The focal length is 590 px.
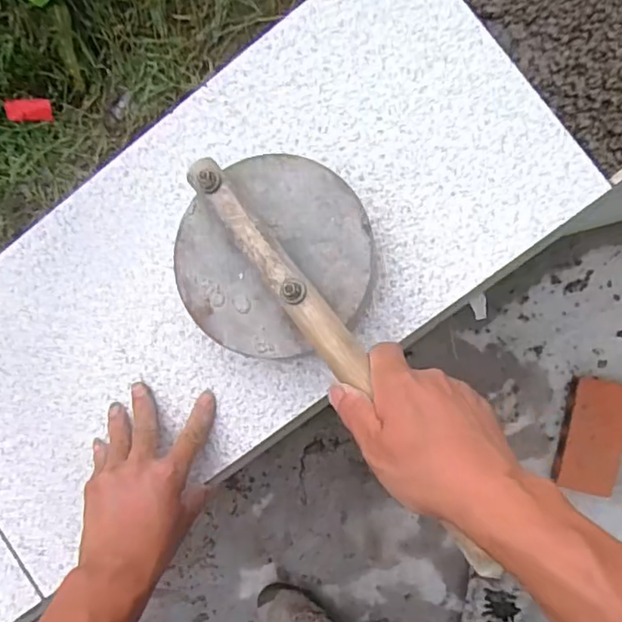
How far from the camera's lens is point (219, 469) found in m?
0.487

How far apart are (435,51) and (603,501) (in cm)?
83.2

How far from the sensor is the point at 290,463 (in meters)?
1.055

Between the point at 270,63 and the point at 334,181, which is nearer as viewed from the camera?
the point at 334,181

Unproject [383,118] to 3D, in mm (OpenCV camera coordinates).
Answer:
(59, -157, 499)

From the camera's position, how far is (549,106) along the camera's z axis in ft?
1.609

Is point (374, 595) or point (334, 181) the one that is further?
point (374, 595)

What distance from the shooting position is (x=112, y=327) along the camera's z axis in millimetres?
509

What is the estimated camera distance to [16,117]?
55.39 inches

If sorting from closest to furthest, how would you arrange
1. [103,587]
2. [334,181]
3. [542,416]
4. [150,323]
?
[103,587] → [334,181] → [150,323] → [542,416]

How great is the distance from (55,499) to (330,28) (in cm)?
46.4

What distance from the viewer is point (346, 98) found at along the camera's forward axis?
0.503 metres

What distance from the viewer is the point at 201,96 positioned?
0.522 m

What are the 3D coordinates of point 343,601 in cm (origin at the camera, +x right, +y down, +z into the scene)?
(5.8, 52.3, 102.2)

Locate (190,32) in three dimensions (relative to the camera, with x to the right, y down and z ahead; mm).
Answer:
(-265, -607, 1352)

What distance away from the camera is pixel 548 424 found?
101.8cm

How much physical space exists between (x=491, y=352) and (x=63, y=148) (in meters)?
1.050

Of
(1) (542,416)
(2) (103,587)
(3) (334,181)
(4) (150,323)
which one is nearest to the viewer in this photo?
(2) (103,587)

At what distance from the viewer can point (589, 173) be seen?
1.562 feet

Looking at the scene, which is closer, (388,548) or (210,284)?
(210,284)

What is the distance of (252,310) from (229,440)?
0.117 meters

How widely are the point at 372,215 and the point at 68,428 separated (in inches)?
12.48

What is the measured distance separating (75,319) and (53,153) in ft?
3.378
